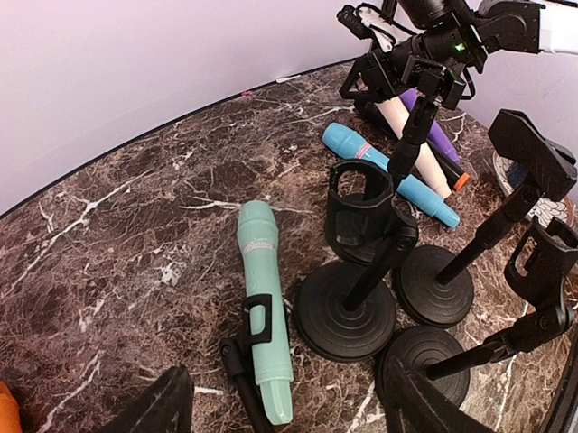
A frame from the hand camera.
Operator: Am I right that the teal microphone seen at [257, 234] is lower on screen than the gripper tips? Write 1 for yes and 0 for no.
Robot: 0
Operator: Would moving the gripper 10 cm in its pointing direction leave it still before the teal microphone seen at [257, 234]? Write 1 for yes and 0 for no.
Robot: 1
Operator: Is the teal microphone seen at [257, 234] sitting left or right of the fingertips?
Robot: left
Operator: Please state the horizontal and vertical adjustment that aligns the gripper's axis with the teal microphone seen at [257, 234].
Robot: left 2.8 cm, down 5.6 cm
